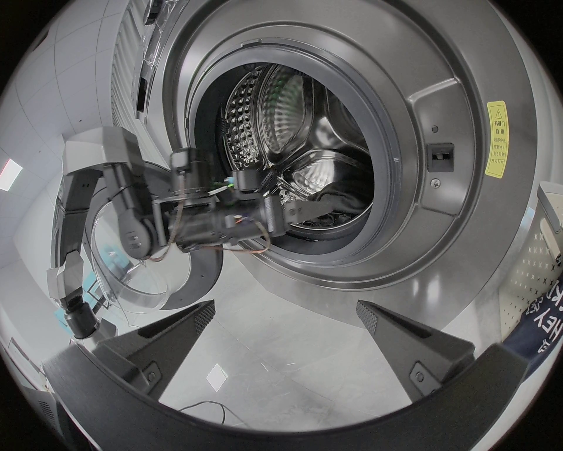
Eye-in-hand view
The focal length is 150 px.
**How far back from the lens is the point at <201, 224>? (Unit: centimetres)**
roughly 17.2 cm

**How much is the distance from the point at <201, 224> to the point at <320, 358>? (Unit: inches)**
roughly 18.7 in

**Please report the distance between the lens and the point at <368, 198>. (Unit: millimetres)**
roughly 273 mm

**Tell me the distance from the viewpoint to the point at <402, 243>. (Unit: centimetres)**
roughly 13.9 cm

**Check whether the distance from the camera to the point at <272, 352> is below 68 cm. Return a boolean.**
true

